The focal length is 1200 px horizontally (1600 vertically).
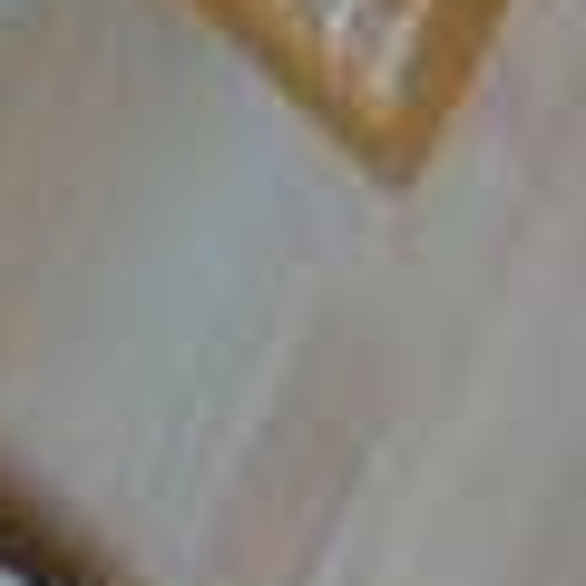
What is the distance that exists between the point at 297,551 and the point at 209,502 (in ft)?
0.097

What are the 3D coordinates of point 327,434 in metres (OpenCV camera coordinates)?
(0.010, 0.031, 0.352)

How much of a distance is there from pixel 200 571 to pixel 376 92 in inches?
5.02

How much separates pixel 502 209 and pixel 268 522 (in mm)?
96

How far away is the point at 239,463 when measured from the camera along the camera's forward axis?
35.2 centimetres

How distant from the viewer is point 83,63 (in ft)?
1.022

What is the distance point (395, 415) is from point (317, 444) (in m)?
0.023

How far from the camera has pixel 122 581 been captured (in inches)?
14.15

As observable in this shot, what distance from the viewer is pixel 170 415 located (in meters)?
0.345

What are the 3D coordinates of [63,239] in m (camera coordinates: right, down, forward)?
(-0.063, -0.011, 0.325)

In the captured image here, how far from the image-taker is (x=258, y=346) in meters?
0.341

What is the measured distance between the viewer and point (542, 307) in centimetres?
34.7

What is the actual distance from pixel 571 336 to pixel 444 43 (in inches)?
3.40

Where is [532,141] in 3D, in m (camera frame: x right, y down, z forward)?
(0.064, -0.031, 0.332)

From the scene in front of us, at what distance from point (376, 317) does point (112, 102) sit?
0.087 m

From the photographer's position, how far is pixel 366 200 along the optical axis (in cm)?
33.1

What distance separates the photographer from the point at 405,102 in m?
0.300

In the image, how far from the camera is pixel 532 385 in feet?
1.162
